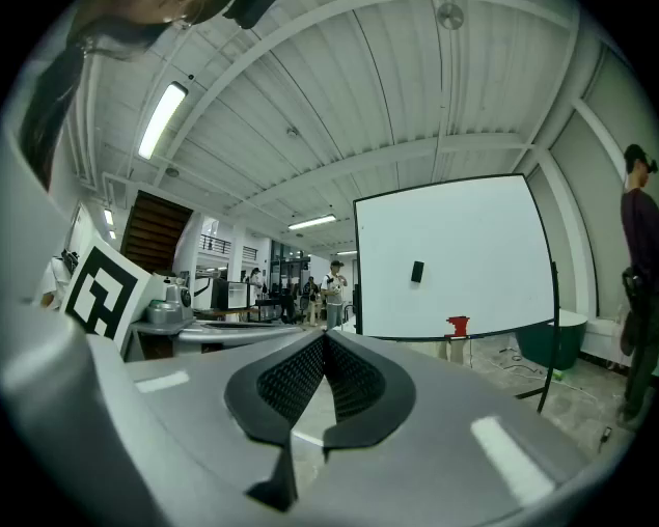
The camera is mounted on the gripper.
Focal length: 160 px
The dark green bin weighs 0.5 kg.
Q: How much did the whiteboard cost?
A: I can't tell the whiteboard's price from the photo.
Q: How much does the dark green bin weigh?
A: The dark green bin weighs 0.5 kg.
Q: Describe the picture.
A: A fisheye view past a gripper's dark jaws shows a large indoor room with a whiteboard, a black-and-white marker panel, and several people standing around.
Q: How far away from the viewer does the spot at (410, 251) sit?
A: 0.77 meters or so.
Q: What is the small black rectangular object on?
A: It is on the whiteboard.
Q: The eraser near (417, 271) further away than the spot at (417, 143)?
A: no
